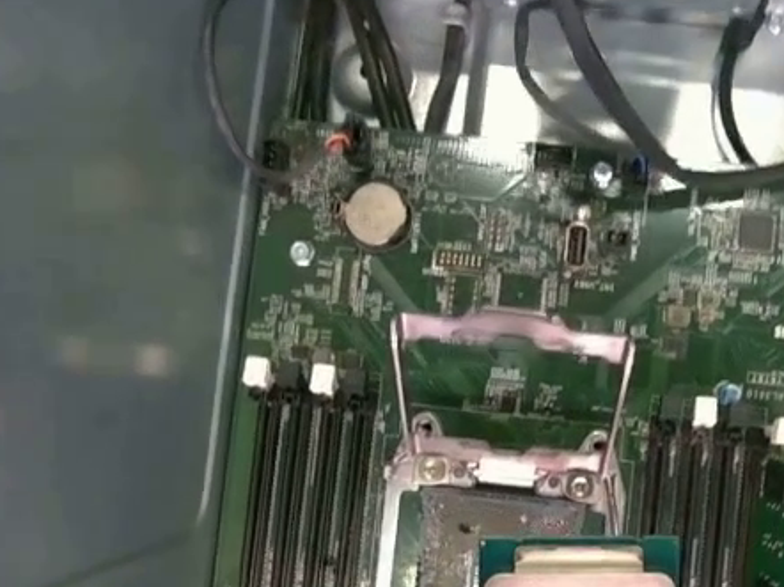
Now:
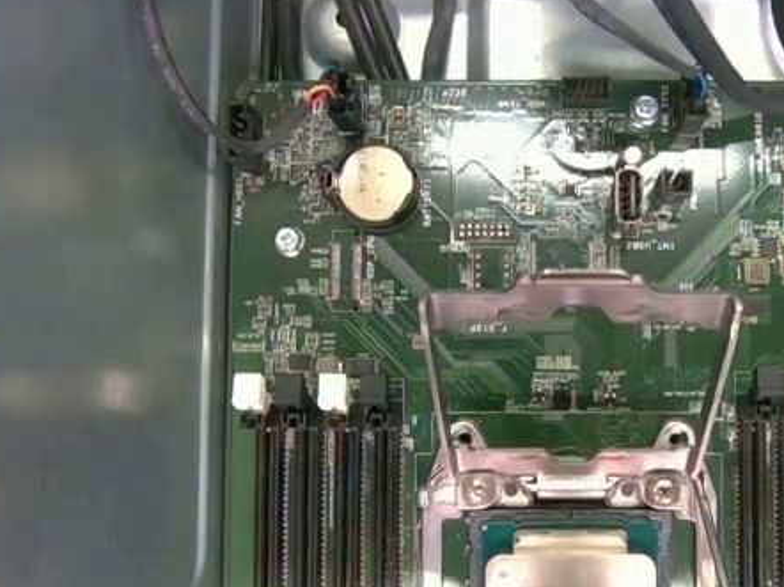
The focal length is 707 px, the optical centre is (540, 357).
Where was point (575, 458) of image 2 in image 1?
[512, 452]
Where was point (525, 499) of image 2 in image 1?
[469, 481]
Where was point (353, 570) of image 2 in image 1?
[325, 523]
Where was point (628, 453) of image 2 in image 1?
[554, 452]
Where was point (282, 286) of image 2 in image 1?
[292, 288]
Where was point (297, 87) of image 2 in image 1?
[320, 128]
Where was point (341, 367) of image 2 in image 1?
[333, 359]
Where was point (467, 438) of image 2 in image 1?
[428, 427]
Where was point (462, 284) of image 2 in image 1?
[437, 302]
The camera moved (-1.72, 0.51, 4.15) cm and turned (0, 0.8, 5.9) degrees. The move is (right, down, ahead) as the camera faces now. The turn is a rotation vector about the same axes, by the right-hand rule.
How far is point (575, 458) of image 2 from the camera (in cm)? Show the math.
Same point in image 1: (512, 452)
Lens distortion: small
Corrected for the turn = (512, 452) rotated by (0, -0.8, -5.9) degrees = (512, 455)
Shift in x = 512 - 575 = -63 px
Pixels from centre = 512 - 540 = -28 px
Depth = (focal length * move right - pixels from centre * move ahead) / shift = (707 * (-1.72) - (-28) * 4.15) / (-63) = (-1216.04 - (-116.2)) / (-63) = -1099.84 / (-63) = 17.5 cm
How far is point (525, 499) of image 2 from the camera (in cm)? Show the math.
Same point in image 1: (469, 481)
Lens distortion: small
Corrected for the turn = (469, 481) rotated by (0, -0.8, -5.9) degrees = (472, 488)
Shift in x = 472 - 525 = -53 px
Pixels from centre = 472 - 540 = -68 px
Depth = (focal length * move right - pixels from centre * move ahead) / shift = (707 * (-1.72) - (-68) * 4.15) / (-53) = (-1216.04 - (-282.2)) / (-53) = -933.84 / (-53) = 17.6 cm
